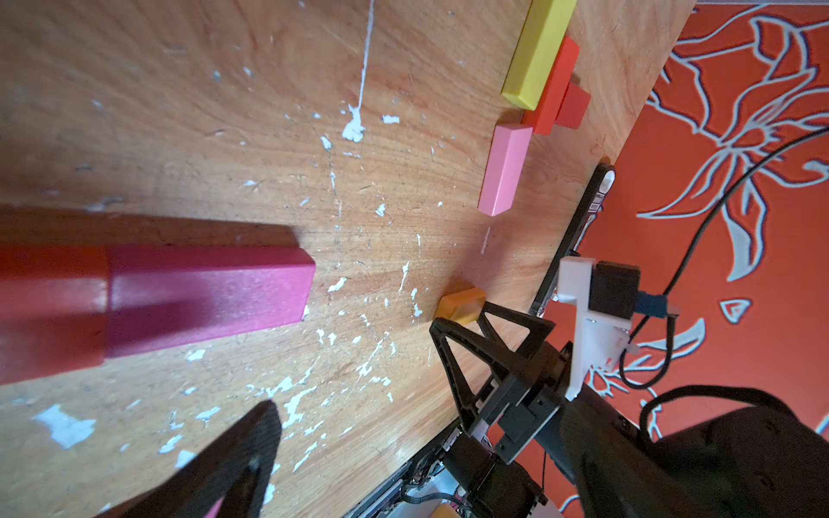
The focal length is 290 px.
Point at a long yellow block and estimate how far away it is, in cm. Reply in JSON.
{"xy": [548, 40], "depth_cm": 17.7}
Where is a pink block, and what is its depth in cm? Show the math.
Location: (188, 294)
Edge pixels: (210, 247), (210, 338)
Apparent size = 338 - 247 = 91 px
Actual size ~ 3.0 cm
Distance from the camera = focal length * actual size / apparent size = 290 * 3.0 / 91 = 9.6 cm
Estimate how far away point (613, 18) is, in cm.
26.2
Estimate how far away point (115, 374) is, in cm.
9.9
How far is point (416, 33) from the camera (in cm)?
12.6
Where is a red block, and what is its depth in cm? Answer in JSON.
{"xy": [542, 115], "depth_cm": 21.2}
